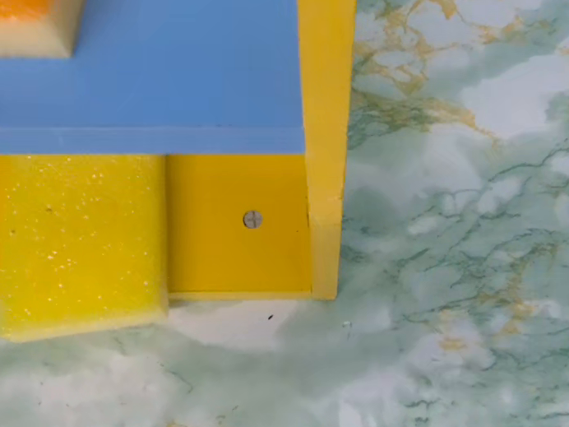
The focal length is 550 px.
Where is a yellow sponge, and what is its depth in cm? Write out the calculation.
Pixel: (84, 248)
Opposite edges: (2, 247), (166, 247)
Span in the image = 166 − 2 = 164 px
Actual span ≈ 7.4 cm
Distance from the camera = focal length × actual span / span in the image = 550 × 7.4 / 164 = 24.8 cm
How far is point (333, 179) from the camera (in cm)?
17.3
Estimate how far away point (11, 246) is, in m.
0.25
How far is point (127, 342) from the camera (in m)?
0.27
